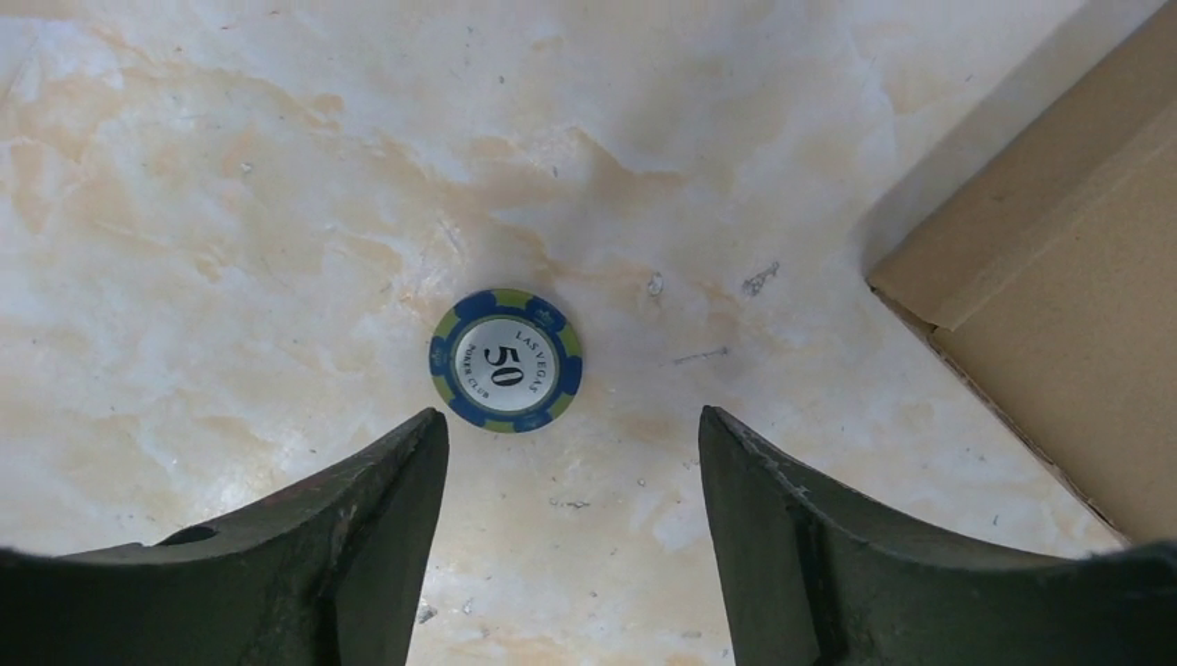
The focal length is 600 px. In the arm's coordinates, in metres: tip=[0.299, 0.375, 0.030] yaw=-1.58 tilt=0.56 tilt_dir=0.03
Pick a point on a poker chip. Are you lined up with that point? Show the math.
Poker chip: at (504, 346)
Going straight down, the gripper lands at: (574, 401)
Offset right in the image ≈ -0.018 m
Offset up in the image ≈ 0.016 m
Image right, in the arm's axes = (cos(yaw), sin(yaw)) = (cos(-1.58), sin(-1.58)) = (-0.009, -1.000)
Image up, in the arm's axes = (-sin(yaw), cos(yaw)) = (1.000, -0.009)
Move = offset right · image right + offset up · image up = -0.018 · (-0.009, -1.000) + 0.016 · (1.000, -0.009) = (0.016, 0.018) m
Target = tip + move = (0.299, 0.375) + (0.016, 0.018) = (0.315, 0.393) m
Distance to move = √(0.016² + 0.018²) = 0.024 m
Lined up (within 0.02 m)? 0.024 ≥ 0.02, so no
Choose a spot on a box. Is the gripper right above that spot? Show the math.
Box: at (1036, 318)
Going straight down, the gripper lands at: (574, 401)
Offset right in the image ≈ 0.116 m
Offset up in the image ≈ 0.025 m
Image right, in the arm's axes = (cos(yaw), sin(yaw)) = (cos(-1.58), sin(-1.58)) = (-0.009, -1.000)
Image up, in the arm's axes = (-sin(yaw), cos(yaw)) = (1.000, -0.009)
Move = offset right · image right + offset up · image up = 0.116 · (-0.009, -1.000) + 0.025 · (1.000, -0.009) = (0.024, -0.116) m
Target = tip + move = (0.299, 0.375) + (0.024, -0.116) = (0.323, 0.259) m
Distance to move = √(0.024² + (-0.116)²) = 0.118 m
Lined up (within 0.02 m)? 0.118 ≥ 0.02, so no
